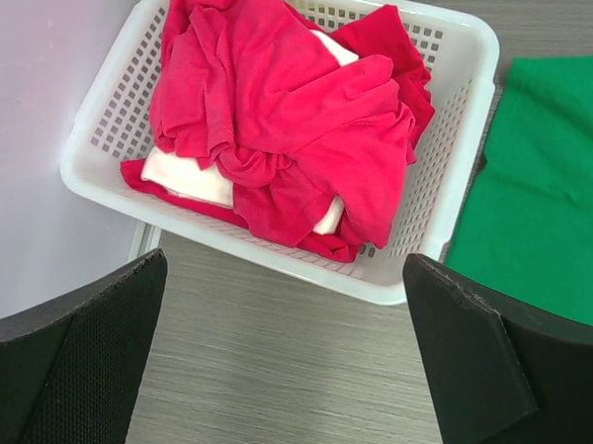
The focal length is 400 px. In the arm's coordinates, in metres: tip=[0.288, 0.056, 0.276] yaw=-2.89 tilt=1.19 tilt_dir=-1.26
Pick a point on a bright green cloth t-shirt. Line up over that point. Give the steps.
Bright green cloth t-shirt: at (537, 234)
Going straight down, the gripper lands at: (332, 308)
Gap right in the picture ≈ 0.203 m
Gap up in the picture ≈ 0.067 m
Picture right, in the arm's axes = (cos(yaw), sin(yaw)) = (cos(-2.89), sin(-2.89)) = (-0.969, -0.249)
Picture up, in the arm's axes = (-sin(yaw), cos(yaw)) = (0.249, -0.969)
Move = gap right × picture right + gap up × picture up = 0.203 × (-0.969, -0.249) + 0.067 × (0.249, -0.969) = (-0.180, -0.115) m
Goal = tip + move = (0.288, 0.056) + (-0.180, -0.115) = (0.108, -0.059) m
Distance to move = √((-0.180)² + (-0.115)²) = 0.214 m
Lined up already (within 0.02 m)? 0.214 ≥ 0.02, so no
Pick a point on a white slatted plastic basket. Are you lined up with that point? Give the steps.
White slatted plastic basket: at (456, 43)
Going straight down, the gripper lands at: (332, 308)
Gap right in the picture ≈ 0.126 m
Gap up in the picture ≈ 0.224 m
Picture right, in the arm's axes = (cos(yaw), sin(yaw)) = (cos(-2.89), sin(-2.89)) = (-0.969, -0.249)
Picture up, in the arm's axes = (-sin(yaw), cos(yaw)) = (0.249, -0.969)
Move = gap right × picture right + gap up × picture up = 0.126 × (-0.969, -0.249) + 0.224 × (0.249, -0.969) = (-0.066, -0.248) m
Goal = tip + move = (0.288, 0.056) + (-0.066, -0.248) = (0.222, -0.192) m
Distance to move = √((-0.066)² + (-0.248)²) = 0.257 m
Lined up (within 0.02 m)? 0.257 ≥ 0.02, so no
